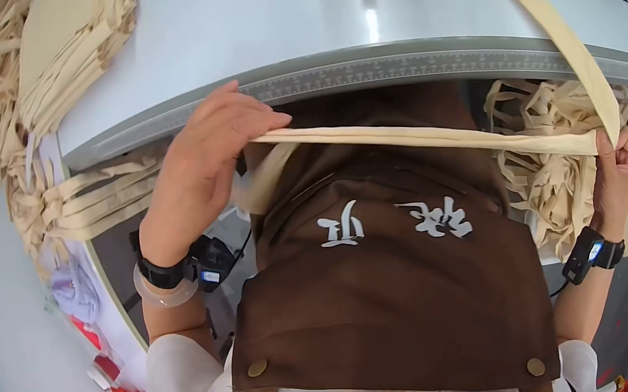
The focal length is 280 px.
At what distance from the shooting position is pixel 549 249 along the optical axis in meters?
0.579

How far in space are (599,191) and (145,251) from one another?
0.472m

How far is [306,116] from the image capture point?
385 mm

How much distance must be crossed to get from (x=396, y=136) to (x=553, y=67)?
0.206m

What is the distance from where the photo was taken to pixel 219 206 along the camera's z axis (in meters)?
0.199

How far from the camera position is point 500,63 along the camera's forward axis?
0.201 metres

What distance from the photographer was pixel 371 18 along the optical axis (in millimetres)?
206

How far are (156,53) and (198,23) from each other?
6.8cm

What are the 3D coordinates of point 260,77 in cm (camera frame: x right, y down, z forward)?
(-5.5, -11.4, 25.0)

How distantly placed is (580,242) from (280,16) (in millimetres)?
400

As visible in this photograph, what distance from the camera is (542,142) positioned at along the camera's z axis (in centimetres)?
17.6

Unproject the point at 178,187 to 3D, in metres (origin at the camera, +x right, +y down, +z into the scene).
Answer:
(-0.089, -0.005, 0.168)

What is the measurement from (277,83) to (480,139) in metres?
0.189

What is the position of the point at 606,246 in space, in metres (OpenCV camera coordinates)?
(0.332, 0.062, 0.183)

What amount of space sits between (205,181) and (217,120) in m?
0.040

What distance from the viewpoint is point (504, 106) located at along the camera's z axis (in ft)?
2.586

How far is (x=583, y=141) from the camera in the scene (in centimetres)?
17.0

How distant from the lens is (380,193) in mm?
289
